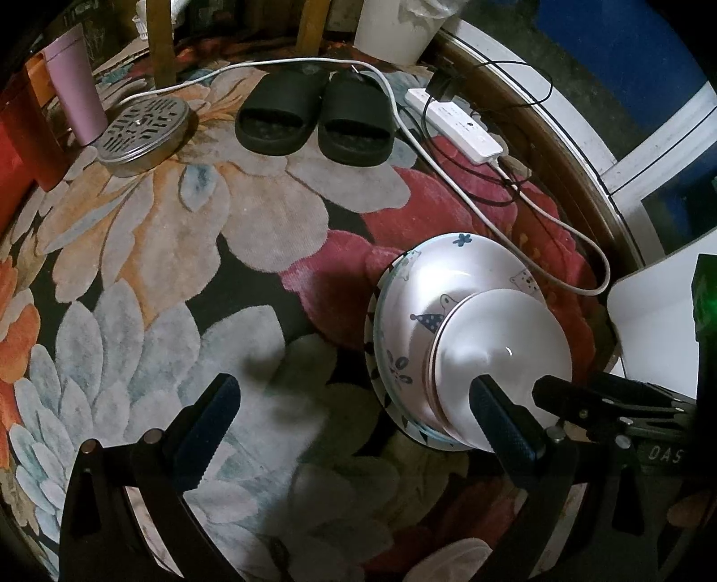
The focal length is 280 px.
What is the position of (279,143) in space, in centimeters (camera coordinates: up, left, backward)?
(17.5, 8.8, -26.7)

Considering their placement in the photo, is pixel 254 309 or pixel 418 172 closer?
pixel 254 309

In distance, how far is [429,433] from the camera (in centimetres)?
18.8

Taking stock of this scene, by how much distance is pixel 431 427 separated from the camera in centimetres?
18.4

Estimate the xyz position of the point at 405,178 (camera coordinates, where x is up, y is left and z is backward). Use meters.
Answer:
(0.150, -0.061, -0.320)

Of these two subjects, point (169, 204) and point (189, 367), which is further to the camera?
point (169, 204)

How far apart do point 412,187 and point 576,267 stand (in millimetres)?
341

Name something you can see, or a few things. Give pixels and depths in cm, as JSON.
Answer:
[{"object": "floral rug", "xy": [179, 250], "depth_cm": 22.2}]

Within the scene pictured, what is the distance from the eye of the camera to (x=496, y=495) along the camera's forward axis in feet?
0.710

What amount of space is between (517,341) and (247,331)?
21.2 centimetres

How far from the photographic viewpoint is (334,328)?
0.239 metres

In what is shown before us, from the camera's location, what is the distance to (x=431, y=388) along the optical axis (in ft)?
0.511

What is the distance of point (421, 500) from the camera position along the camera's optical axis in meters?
0.198

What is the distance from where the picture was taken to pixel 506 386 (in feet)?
0.537

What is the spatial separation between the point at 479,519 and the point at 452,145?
1.697 ft

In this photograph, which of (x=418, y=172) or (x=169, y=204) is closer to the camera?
(x=169, y=204)

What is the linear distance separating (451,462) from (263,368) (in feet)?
0.636

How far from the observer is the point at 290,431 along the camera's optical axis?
20.2 centimetres
